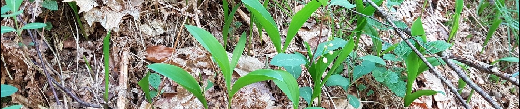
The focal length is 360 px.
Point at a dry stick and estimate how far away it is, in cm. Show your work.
Pixel: (42, 63)
Endpoints: (18, 15), (60, 104)
Size in pixels = √((60 − 18)² + (104 − 15)²) = 98 px
Actual size ≈ 21.5 cm
Distance = focal length × actual size ÷ size in pixels = 360 × 21.5 ÷ 98 = 79.0 cm
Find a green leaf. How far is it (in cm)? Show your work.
Pixel: (213, 50)
Endpoints: (188, 24), (230, 86)
Size in pixels = √((230 − 188)² + (86 − 24)²) = 75 px
Actual size ≈ 14.0 cm
Distance = focal length × actual size ÷ size in pixels = 360 × 14.0 ÷ 75 = 67.2 cm
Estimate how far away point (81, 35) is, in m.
0.90
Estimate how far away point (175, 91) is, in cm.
85.9
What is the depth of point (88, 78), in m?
0.85
